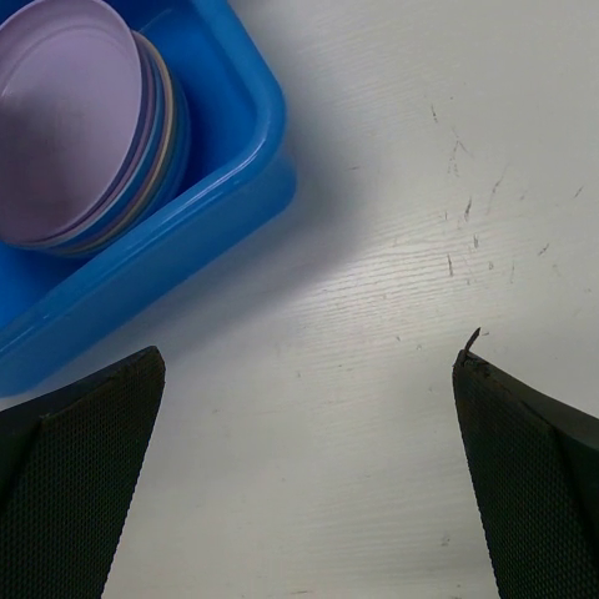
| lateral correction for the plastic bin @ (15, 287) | left |
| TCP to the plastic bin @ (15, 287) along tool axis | 8.9 in |
